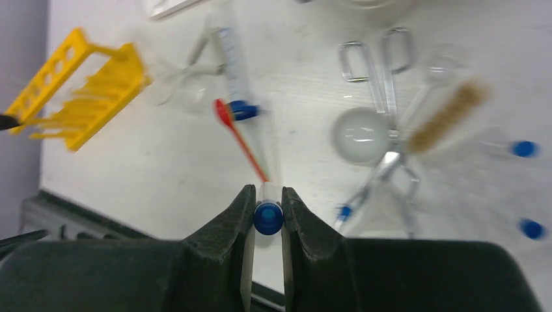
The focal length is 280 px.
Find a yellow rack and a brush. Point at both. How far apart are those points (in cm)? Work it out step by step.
Yellow rack: at (114, 86), depth ≈ 47.1 cm
Brush: at (470, 95), depth ≈ 29.3 cm
Gap in the image plane ≈ 47.7 cm
Depth gap = 47.1 - 29.3 = 17.8 cm
Distance = sqrt(gap in the image plane^2 + depth gap^2) = sqrt(47.7^2 + 17.8^2) = 50.9 cm
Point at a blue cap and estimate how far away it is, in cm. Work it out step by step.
Pixel: (269, 216)
Edge pixels: (268, 202), (268, 234)
Size in the image = 234 - 202 = 32 px
True size ≈ 1.3 cm
Distance from the camera = focal length * true size / size in the image = 280 * 1.3 / 32 = 11.4 cm
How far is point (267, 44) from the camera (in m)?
0.377
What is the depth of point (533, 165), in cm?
27.8
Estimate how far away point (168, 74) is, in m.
0.443
